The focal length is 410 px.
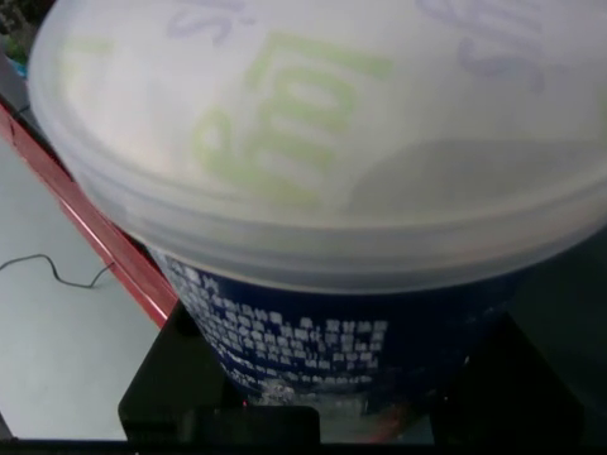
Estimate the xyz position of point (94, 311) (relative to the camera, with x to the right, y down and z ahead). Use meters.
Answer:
(-0.670, 0.269, 1.298)

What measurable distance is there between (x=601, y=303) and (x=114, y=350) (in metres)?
1.254

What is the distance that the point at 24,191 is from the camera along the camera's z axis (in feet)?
5.274

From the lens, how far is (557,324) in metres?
0.277

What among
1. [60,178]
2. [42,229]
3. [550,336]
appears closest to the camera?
[550,336]

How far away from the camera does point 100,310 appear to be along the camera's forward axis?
4.255 feet

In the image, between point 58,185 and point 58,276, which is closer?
point 58,185

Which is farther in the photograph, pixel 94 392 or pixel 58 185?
pixel 94 392

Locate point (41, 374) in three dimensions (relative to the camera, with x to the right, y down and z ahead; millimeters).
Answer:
(-791, 444, 1217)

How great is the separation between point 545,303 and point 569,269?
0.036 metres

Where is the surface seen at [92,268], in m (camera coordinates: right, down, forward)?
(-0.714, 0.139, 1.376)

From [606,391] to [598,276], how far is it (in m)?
0.081

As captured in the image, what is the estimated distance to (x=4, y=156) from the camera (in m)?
1.727

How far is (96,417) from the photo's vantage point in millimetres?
1132

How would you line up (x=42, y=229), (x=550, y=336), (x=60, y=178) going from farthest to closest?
(x=42, y=229) > (x=60, y=178) > (x=550, y=336)

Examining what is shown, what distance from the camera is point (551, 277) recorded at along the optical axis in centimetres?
29.7

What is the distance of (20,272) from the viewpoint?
1.416 meters

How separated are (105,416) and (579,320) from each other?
121.7 cm

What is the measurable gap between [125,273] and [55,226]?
1.383 meters

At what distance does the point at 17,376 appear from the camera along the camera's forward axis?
1227 mm

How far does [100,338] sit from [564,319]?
128.7 centimetres

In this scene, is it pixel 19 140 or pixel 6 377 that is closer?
pixel 19 140

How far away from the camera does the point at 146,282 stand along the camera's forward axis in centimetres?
33.1
